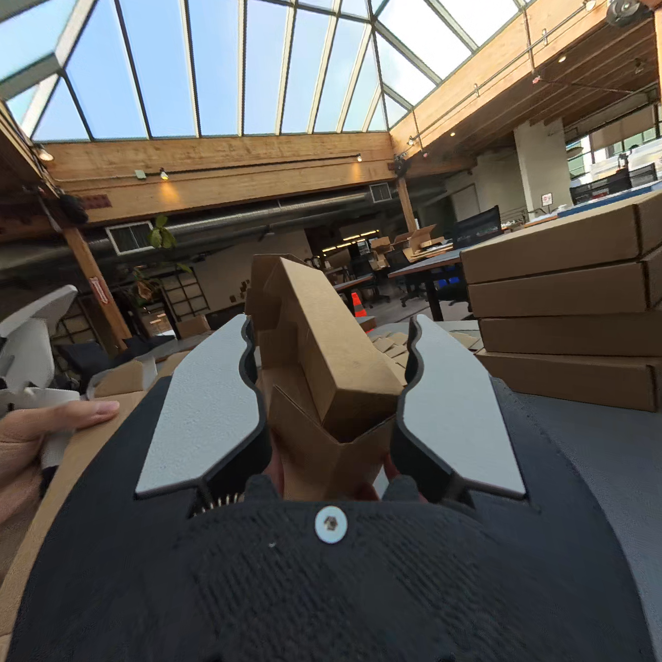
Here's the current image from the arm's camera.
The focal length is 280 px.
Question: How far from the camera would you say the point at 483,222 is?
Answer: Estimated at 242.1 cm.

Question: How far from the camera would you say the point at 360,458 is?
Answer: Estimated at 13.2 cm.

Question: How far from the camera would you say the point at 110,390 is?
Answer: Estimated at 26.8 cm.

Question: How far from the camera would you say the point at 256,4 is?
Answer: Estimated at 396.4 cm.

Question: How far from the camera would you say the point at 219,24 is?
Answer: Estimated at 399.3 cm.

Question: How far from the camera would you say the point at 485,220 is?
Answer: Estimated at 241.0 cm.

